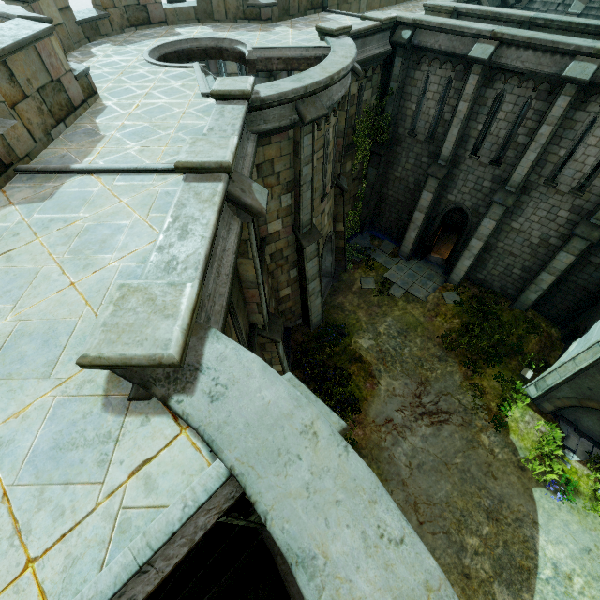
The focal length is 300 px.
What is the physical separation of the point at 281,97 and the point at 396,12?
9.89 metres

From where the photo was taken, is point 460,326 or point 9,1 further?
point 460,326

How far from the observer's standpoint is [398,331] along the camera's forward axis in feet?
50.2

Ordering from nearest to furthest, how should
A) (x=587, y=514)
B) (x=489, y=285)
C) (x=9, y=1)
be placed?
(x=9, y=1), (x=587, y=514), (x=489, y=285)

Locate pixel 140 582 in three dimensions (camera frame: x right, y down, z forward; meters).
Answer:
(-1.11, 1.96, 2.08)

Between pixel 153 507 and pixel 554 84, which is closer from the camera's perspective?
pixel 153 507

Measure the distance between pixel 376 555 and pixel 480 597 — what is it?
11.6 metres

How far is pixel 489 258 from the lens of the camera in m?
15.4

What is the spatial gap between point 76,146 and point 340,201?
10620 millimetres

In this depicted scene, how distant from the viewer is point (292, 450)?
2.41 meters

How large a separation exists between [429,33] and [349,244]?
10.3 meters

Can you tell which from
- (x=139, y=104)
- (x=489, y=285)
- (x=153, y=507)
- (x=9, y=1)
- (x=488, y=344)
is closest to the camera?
(x=153, y=507)

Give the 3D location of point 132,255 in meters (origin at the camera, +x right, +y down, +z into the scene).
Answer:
(-2.23, -0.59, 4.00)

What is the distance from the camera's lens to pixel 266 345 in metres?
9.47

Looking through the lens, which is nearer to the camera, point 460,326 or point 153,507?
point 153,507

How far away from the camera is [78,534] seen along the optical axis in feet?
7.19

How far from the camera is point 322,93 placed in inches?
327

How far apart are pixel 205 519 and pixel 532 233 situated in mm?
16553

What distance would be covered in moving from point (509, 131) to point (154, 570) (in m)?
16.4

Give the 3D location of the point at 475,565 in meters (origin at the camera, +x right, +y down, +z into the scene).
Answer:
(5.68, 8.59, 9.70)

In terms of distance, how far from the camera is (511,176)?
496 inches

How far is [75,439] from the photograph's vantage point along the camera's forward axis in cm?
260

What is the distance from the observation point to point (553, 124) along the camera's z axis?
10758mm
